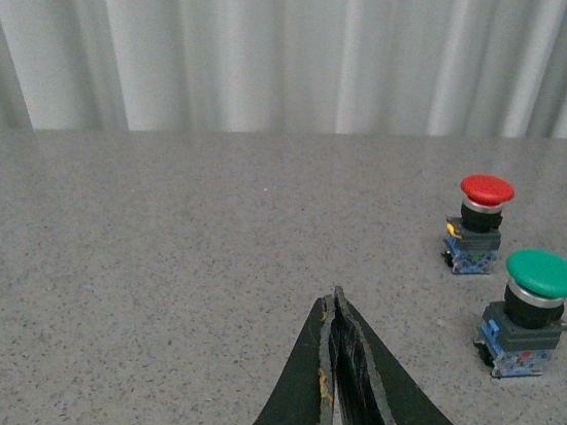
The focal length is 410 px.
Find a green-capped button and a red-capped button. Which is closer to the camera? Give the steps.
Green-capped button: pixel (540, 272), depth ≈ 21.7 cm
Red-capped button: pixel (486, 189), depth ≈ 30.3 cm
Depths: 21.7 < 30.3
Closer: green-capped button
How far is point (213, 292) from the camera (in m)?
0.311
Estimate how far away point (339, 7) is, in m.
0.533
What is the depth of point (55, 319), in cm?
28.4
